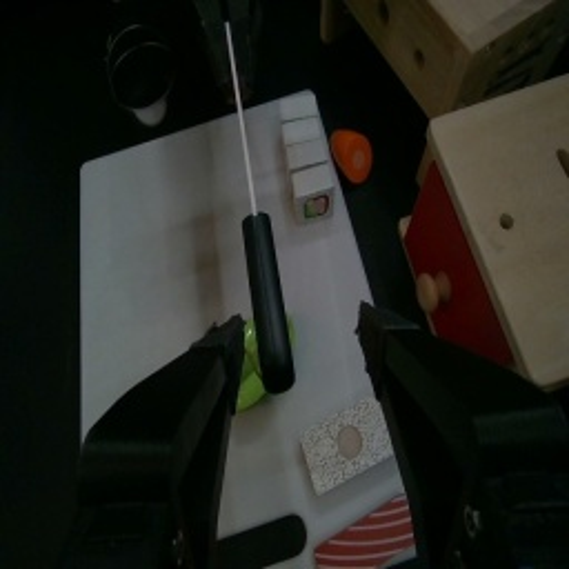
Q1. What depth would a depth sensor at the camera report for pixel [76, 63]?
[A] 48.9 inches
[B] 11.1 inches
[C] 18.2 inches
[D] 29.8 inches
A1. [C] 18.2 inches

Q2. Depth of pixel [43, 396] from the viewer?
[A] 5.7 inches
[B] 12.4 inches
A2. [B] 12.4 inches

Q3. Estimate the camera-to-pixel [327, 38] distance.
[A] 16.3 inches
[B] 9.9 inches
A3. [A] 16.3 inches

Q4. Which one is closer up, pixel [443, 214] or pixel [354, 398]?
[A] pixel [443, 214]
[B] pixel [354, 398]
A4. [A] pixel [443, 214]

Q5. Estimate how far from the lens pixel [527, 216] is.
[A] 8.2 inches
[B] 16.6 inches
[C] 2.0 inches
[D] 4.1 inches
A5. [A] 8.2 inches

